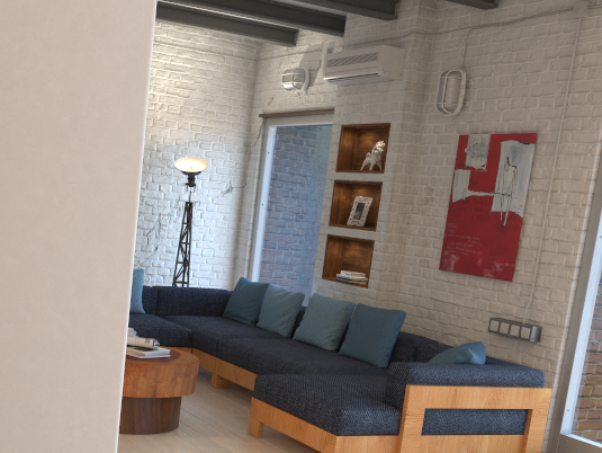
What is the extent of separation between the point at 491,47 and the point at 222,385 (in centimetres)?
309

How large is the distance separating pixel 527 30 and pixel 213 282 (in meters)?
4.30

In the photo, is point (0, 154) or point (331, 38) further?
point (331, 38)

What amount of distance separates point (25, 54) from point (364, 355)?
5635 millimetres

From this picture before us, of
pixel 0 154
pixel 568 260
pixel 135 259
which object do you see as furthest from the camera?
pixel 135 259

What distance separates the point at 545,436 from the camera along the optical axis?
6307 mm

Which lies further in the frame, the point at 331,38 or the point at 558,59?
the point at 331,38

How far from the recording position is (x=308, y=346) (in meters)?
7.49

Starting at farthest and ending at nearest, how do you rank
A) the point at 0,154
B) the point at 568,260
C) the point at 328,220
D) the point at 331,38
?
1. the point at 331,38
2. the point at 328,220
3. the point at 568,260
4. the point at 0,154

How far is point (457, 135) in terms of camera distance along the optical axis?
24.3ft

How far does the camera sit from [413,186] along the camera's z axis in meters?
7.78

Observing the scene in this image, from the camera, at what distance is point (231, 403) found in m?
7.06

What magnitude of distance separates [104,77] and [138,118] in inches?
3.3

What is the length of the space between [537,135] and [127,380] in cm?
309

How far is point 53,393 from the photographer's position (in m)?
1.56

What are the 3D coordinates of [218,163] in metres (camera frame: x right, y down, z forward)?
(-0.82, -0.61, 10.02)

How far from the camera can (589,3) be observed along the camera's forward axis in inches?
256

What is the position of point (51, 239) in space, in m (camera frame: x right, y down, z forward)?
(-0.39, 0.02, 1.55)

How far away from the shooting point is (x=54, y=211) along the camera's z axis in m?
1.55

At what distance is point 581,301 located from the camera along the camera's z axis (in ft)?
20.6

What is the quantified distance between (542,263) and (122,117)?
527cm

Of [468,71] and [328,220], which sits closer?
[468,71]

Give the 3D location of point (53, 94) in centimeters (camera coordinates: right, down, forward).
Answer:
(-38, -20, 154)
